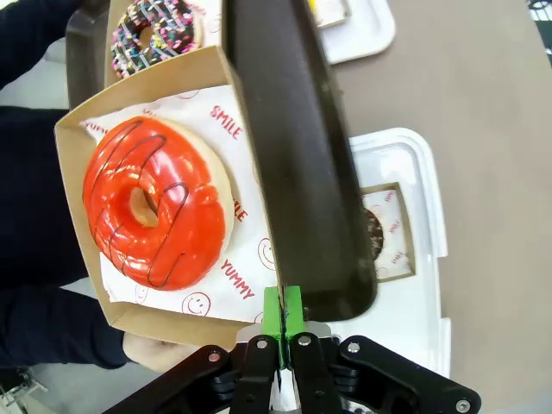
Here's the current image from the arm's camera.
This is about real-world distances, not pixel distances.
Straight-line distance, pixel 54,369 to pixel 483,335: 400.2 cm.
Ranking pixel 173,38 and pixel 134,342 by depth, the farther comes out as pixel 134,342.
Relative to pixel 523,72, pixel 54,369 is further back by 230.6 cm.
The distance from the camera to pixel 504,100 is 33.8 cm.
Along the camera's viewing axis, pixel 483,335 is 39.7 cm out.
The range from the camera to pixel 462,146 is 37.2 cm.
